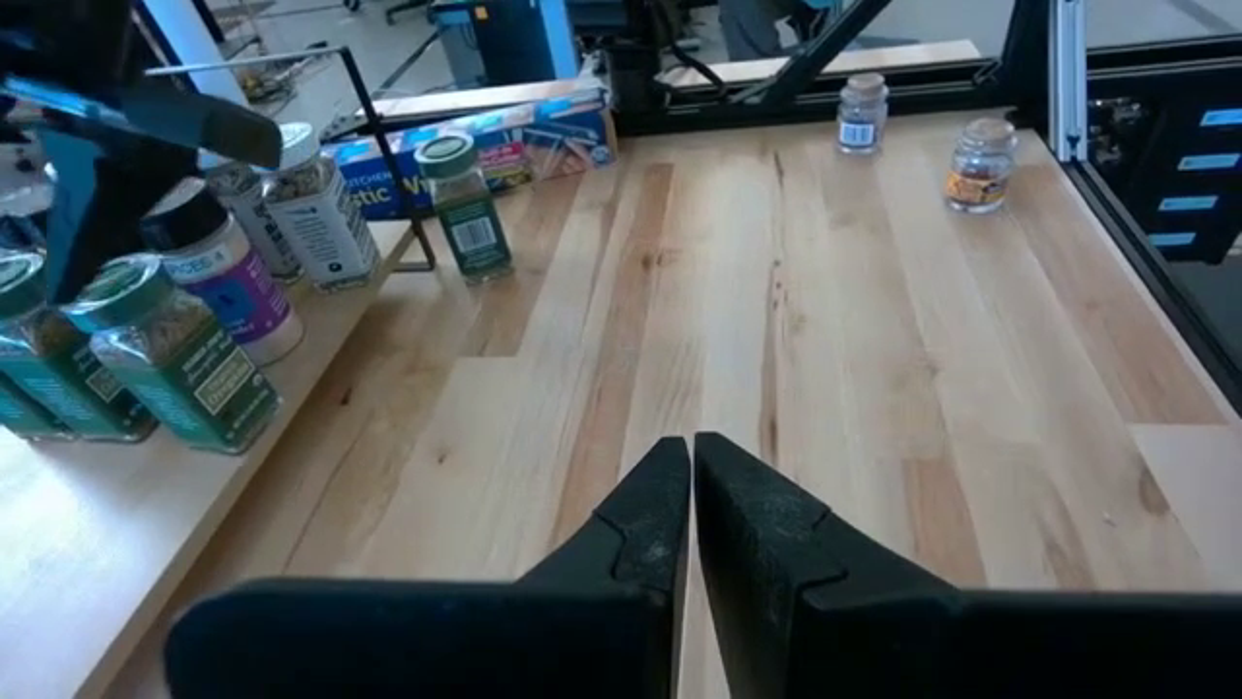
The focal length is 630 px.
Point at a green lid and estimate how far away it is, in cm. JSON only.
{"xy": [130, 288], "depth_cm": 28.0}
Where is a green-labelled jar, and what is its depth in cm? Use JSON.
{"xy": [49, 362], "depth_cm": 31.9}
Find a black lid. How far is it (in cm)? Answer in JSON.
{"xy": [187, 216], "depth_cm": 33.6}
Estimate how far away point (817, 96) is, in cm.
61.8
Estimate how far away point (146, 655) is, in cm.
31.4
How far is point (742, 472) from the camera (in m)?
0.087
